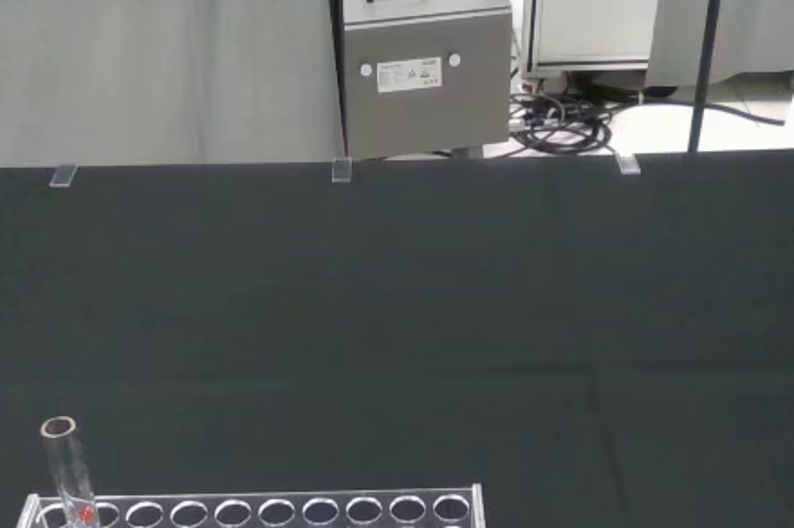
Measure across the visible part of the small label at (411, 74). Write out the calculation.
Physical size ≈ 12.2 cm
Endpoints: (378, 78), (441, 71)
Apparent size = √((441 − 378)² + (78 − 71)²) = 63 px
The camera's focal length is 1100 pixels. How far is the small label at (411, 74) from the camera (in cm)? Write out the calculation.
Depth = focal length × physical size / apparent size = 1100 × 12.2 / 63 = 213.0 cm
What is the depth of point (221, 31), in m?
1.787
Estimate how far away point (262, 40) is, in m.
1.826
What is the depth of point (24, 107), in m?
1.719
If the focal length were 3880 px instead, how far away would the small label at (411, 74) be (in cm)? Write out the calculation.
Depth = focal length × physical size / apparent size = 3880 × 12.2 / 63 = 751.4 cm
